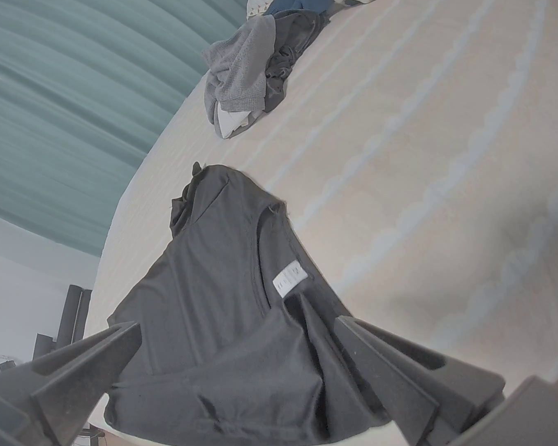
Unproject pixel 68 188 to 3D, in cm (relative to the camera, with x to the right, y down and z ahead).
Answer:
(-183.1, -30.7, 128.8)

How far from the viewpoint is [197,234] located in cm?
34.0

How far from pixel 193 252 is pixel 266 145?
0.206 meters

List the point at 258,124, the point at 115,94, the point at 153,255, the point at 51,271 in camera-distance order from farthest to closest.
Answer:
the point at 51,271, the point at 115,94, the point at 153,255, the point at 258,124

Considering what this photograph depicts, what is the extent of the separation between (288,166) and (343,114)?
0.301ft

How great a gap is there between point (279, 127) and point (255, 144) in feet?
0.162

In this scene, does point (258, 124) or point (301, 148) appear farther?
point (258, 124)

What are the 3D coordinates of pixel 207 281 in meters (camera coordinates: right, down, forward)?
(-0.095, 0.081, 0.273)

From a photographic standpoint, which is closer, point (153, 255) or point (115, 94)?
point (153, 255)

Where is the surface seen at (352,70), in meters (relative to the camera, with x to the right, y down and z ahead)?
(0.108, -0.202, 0.251)

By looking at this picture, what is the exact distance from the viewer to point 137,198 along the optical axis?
2.754 feet

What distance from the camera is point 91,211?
61.16 inches

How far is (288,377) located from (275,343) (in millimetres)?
31

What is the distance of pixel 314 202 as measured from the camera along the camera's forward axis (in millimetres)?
221

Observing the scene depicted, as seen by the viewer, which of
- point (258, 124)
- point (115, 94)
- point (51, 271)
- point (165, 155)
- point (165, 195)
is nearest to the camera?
point (258, 124)

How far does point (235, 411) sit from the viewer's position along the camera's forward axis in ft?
0.514

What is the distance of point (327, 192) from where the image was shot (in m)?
0.215

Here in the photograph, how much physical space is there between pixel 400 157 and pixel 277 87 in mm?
249

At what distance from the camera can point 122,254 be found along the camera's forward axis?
0.666 metres

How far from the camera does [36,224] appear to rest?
132.6 centimetres

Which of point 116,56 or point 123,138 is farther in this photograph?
point 123,138

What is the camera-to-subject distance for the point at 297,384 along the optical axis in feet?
0.470

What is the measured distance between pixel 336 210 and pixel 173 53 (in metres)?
1.475
